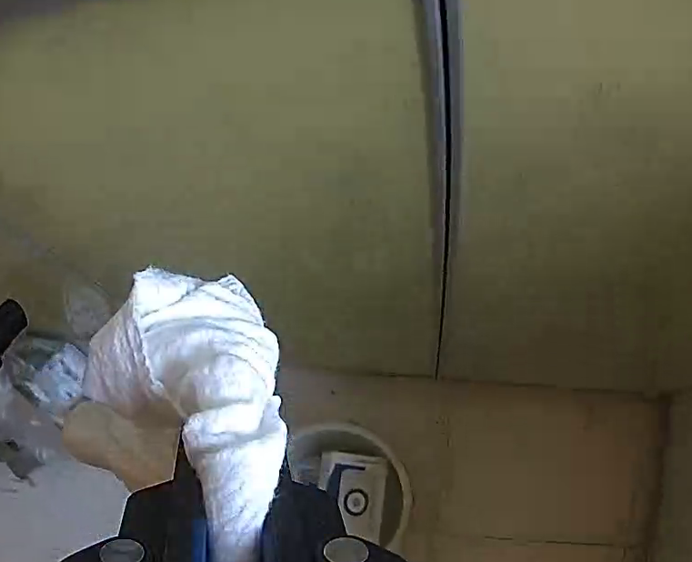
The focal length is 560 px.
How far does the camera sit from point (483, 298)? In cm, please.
37.4
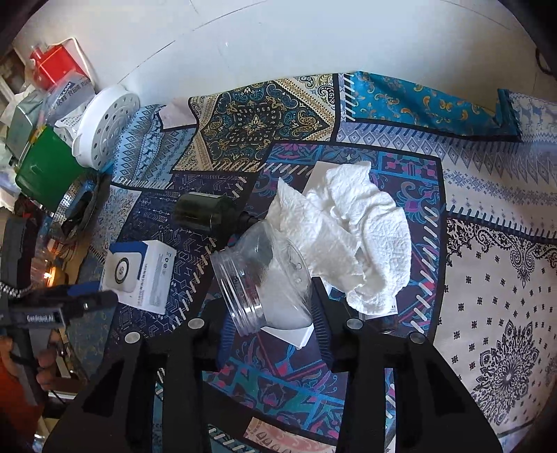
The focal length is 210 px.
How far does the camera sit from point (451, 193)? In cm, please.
15.1
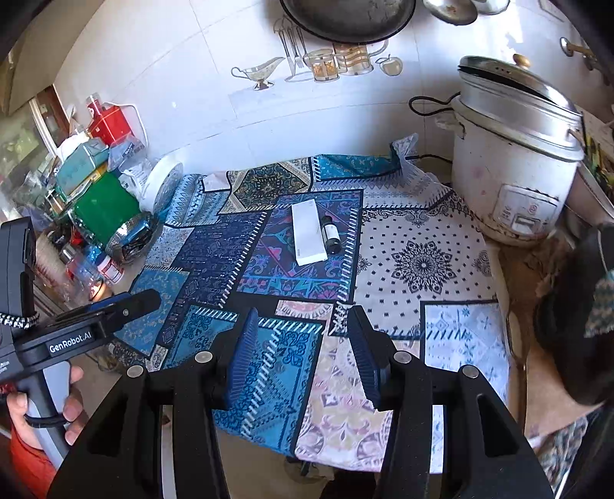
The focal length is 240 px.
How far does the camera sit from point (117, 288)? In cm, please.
51.0
